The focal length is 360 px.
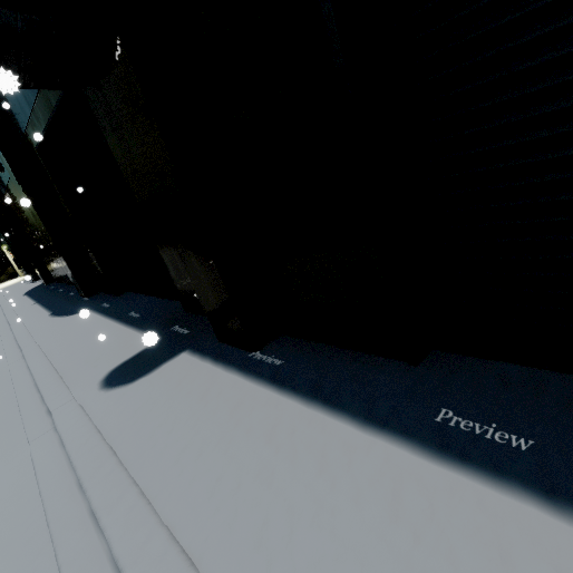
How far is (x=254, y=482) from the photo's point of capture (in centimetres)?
278

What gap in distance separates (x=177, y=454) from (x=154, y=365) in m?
2.30

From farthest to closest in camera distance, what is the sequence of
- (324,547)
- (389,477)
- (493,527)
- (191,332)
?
(191,332)
(389,477)
(324,547)
(493,527)

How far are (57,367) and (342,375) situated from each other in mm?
5887

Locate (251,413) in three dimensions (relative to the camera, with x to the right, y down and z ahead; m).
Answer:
(-0.36, 1.28, 3.58)

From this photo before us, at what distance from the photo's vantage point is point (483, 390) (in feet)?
9.46

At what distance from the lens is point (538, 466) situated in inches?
86.0

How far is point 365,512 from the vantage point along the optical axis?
226 cm

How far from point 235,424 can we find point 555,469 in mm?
2547

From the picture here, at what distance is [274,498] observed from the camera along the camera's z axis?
2.57 metres

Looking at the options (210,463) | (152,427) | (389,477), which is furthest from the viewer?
(152,427)

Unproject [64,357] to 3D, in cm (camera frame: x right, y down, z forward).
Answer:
(-451, 144, 717)

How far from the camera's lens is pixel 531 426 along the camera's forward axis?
2454 mm

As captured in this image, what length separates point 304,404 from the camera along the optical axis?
11.3ft

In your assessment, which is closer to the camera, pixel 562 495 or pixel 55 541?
pixel 562 495

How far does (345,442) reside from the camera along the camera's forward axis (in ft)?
9.32

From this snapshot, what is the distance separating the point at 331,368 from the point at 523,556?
221 centimetres

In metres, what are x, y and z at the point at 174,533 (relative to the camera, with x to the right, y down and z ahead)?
(-0.83, 1.82, 2.58)

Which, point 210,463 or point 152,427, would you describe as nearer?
point 210,463

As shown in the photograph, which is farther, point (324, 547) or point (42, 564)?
point (42, 564)

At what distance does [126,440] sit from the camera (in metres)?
3.83

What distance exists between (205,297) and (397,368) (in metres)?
2.76

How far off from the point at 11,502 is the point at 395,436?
4286 millimetres
